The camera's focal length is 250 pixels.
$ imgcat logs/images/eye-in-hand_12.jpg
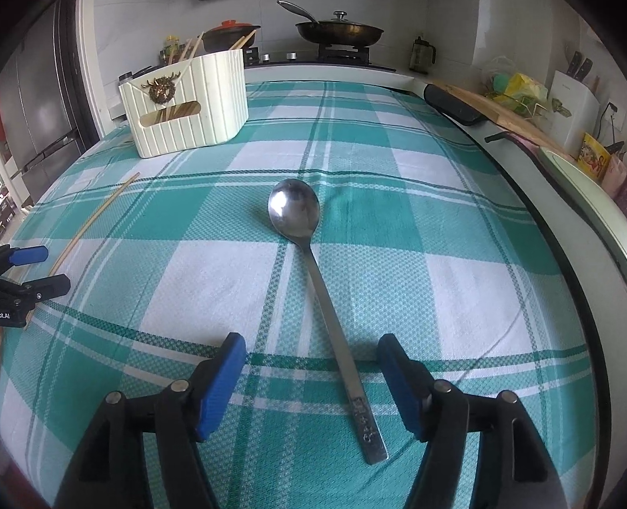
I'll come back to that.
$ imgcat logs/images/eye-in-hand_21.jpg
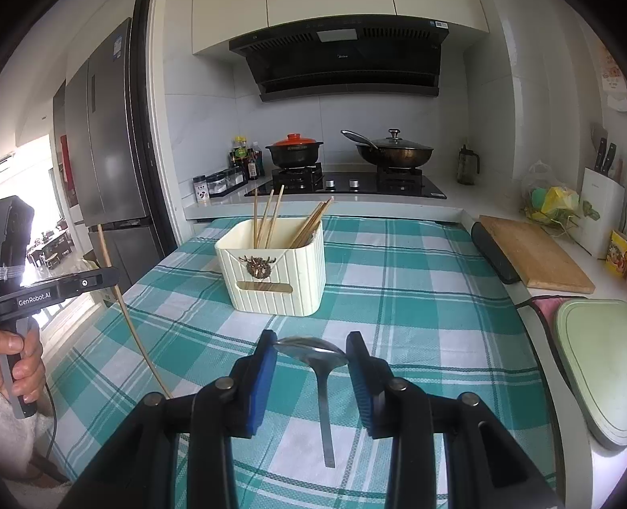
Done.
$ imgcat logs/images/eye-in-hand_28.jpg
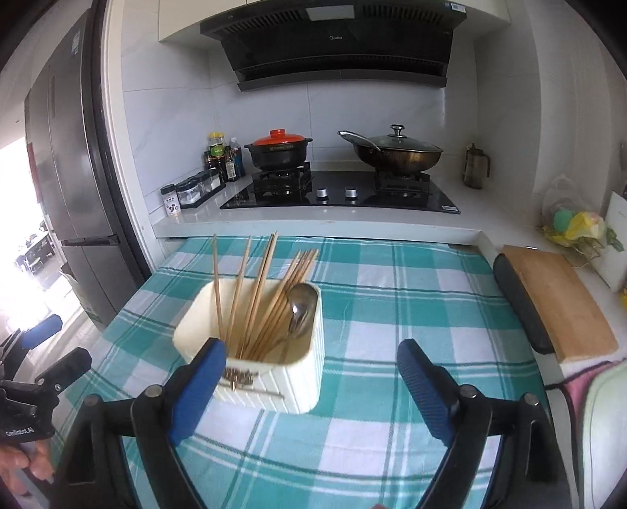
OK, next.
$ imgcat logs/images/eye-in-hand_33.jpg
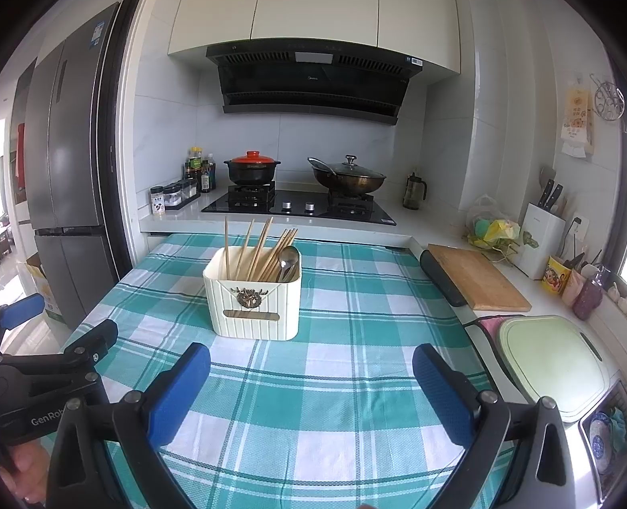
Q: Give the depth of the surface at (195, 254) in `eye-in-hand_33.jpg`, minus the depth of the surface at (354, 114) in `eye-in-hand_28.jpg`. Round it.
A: -27 centimetres
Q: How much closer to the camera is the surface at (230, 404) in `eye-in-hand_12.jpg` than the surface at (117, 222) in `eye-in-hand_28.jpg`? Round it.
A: 57 centimetres
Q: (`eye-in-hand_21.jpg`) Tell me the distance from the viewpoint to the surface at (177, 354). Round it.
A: around 33 centimetres
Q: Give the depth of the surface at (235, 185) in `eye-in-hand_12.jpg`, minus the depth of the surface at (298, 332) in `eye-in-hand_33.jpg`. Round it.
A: -23 centimetres
